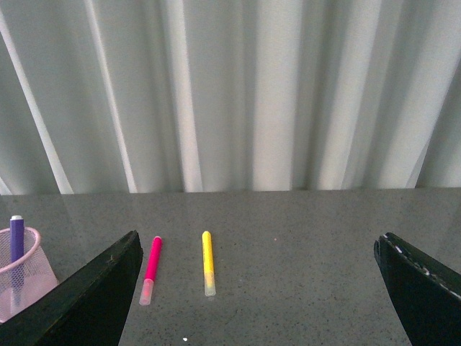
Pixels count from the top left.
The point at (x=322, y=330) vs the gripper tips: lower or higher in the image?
Lower.

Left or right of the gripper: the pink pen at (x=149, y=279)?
Left.

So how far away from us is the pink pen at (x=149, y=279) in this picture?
About 43.0 centimetres.

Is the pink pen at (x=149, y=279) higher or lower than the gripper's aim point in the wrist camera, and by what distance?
28.0 centimetres down.

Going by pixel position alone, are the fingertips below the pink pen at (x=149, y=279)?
No.

